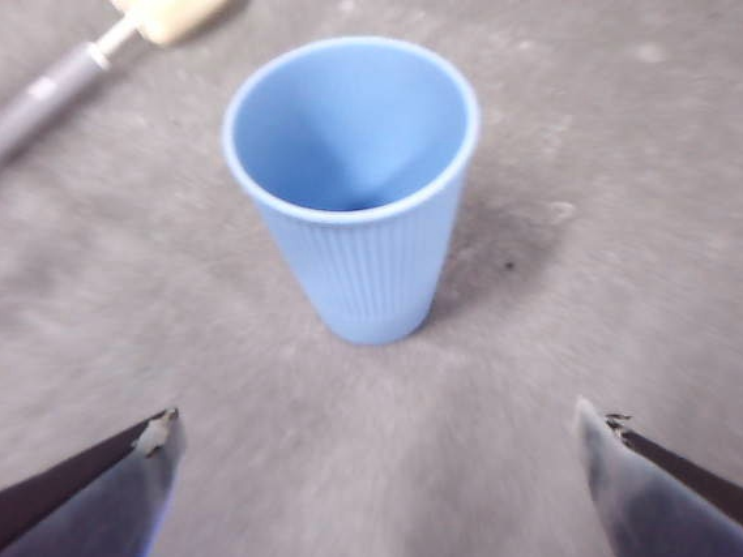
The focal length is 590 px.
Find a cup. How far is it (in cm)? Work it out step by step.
Pixel: (351, 133)
Edges: (306, 294), (375, 37)
Span in the image = sqrt((375 - 306)^2 + (294 - 37)^2) = 266 px
Actual span ≈ 9.6 cm
Distance = focal length * actual span / span in the image = 590 * 9.6 / 266 = 21.3 cm
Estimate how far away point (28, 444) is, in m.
0.25
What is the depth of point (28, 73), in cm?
37.8
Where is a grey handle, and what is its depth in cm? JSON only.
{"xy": [79, 71], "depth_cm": 35.2}
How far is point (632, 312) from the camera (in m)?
0.27
